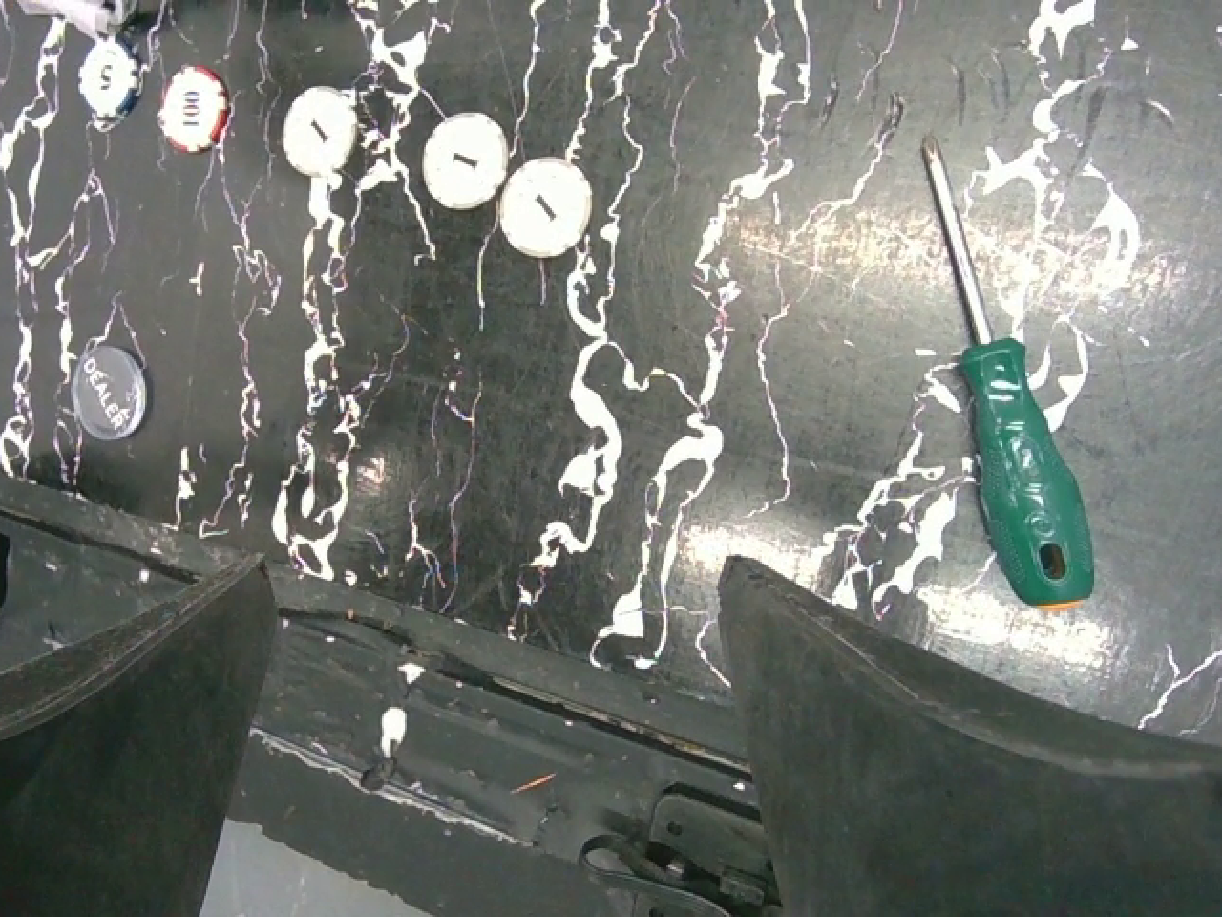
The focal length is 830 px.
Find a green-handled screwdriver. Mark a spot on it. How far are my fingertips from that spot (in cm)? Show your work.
Where the fingertips would meet: pixel (493, 573), depth ≈ 14.9 cm
Green-handled screwdriver: pixel (1033, 507), depth ≈ 25.8 cm
Forward = object depth - fingertip depth = 25.8 - 14.9 = 10.9 cm
Right of the fingertips ≈ 16.9 cm
Down from the fingertips ≈ -0.6 cm
Distance = sqrt(forward^2 + right^2 + down^2) = sqrt(10.9^2 + 16.9^2 + (-0.6)^2) = 20.1 cm
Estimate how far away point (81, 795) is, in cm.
8.1
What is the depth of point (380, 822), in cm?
40.0
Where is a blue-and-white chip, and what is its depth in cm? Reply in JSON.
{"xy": [111, 71], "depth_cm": 42.3}
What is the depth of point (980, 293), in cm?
27.9
